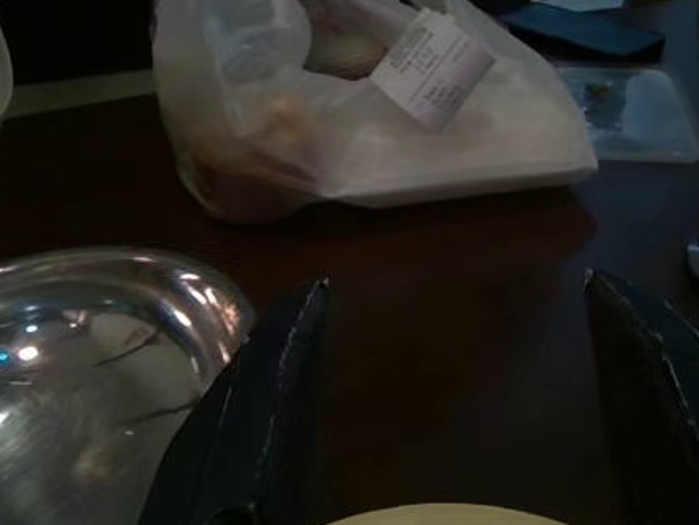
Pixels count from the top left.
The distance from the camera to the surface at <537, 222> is 39.7 cm.
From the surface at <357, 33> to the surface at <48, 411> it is 31.1 cm.
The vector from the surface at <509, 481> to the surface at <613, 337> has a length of 19.1 cm.
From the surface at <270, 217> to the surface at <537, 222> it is 16.1 cm.
